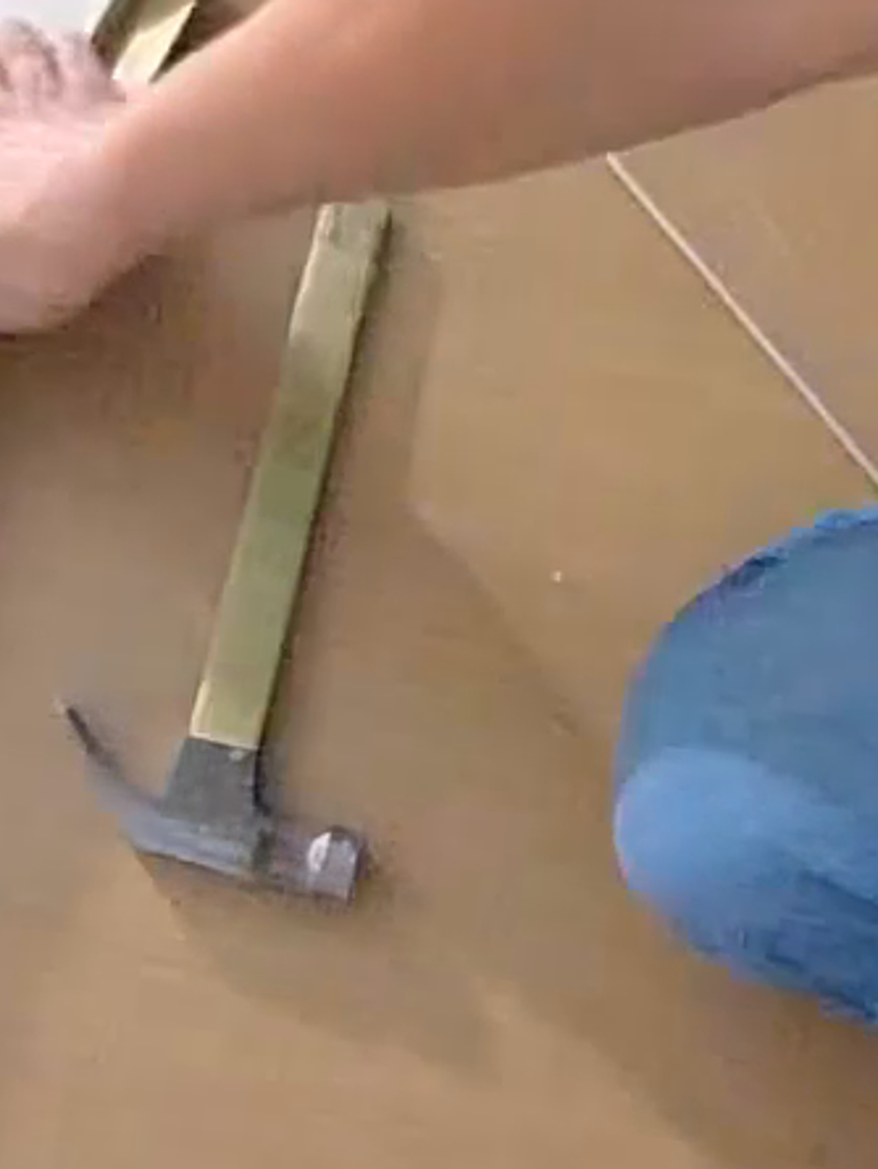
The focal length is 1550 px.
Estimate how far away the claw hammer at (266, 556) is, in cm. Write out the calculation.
Edges: (323, 207), (297, 896)
Actual span across the line of sight ≈ 27.2 cm
Span in the image = √((323 - 297)² + (896 - 207)²) = 689 px
Depth = focal length × actual span / span in the image = 1550 × 27.2 / 689 = 61.2 cm
